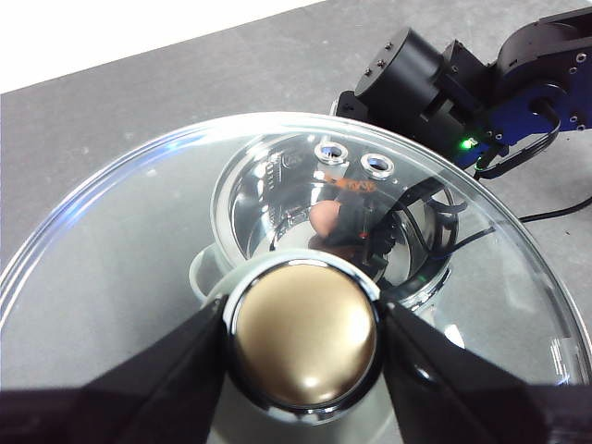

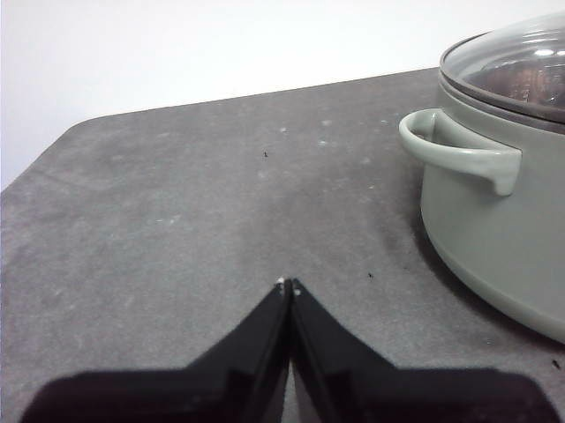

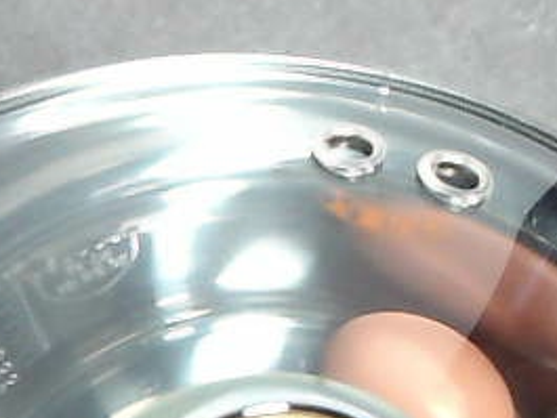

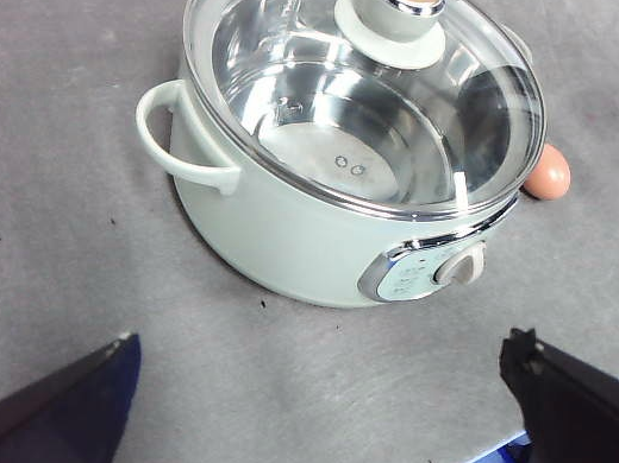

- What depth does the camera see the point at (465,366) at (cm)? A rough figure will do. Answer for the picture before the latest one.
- 23 cm.
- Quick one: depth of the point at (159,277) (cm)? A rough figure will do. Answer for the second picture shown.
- 33 cm or so.
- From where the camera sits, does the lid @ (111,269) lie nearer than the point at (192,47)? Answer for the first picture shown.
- Yes
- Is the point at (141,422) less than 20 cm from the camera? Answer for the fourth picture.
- No
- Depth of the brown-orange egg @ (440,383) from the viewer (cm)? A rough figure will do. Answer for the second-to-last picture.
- 22 cm from the camera.
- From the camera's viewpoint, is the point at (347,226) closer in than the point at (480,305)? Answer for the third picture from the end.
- No
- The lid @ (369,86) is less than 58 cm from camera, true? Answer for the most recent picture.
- Yes
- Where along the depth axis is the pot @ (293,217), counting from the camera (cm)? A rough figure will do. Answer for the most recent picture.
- Approximately 30 cm.
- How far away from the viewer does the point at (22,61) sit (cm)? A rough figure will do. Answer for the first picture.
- Maybe 67 cm.
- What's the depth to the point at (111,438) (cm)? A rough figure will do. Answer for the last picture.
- Depth: 12 cm.
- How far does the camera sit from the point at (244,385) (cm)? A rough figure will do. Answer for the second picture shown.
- The camera is 7 cm from the point at (244,385).
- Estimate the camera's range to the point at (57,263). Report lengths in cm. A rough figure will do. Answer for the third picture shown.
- The camera is 21 cm from the point at (57,263).
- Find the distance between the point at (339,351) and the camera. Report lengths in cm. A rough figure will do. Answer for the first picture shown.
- 10 cm from the camera.
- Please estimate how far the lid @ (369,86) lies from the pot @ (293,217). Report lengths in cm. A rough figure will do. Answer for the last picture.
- I get 20 cm.
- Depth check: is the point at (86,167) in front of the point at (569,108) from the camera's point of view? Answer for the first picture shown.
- No
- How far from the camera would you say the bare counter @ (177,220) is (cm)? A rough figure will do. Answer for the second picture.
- It's 41 cm away.
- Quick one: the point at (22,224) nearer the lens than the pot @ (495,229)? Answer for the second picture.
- No
